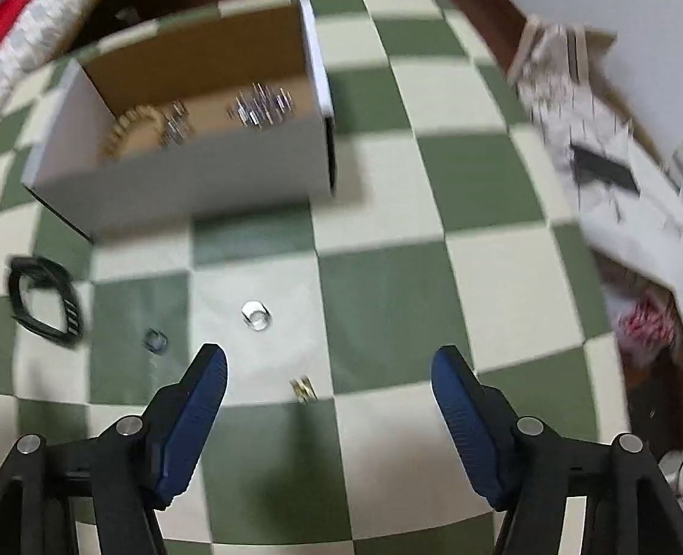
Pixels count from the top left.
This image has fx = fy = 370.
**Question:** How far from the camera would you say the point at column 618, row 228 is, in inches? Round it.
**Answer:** 17

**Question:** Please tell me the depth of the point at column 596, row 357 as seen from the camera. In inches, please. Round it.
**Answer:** 7

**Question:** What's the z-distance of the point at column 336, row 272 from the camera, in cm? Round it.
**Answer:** 21

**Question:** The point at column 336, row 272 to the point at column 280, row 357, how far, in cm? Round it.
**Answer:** 6

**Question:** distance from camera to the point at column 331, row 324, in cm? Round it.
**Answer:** 20

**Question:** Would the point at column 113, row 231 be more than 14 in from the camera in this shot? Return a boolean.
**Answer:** false

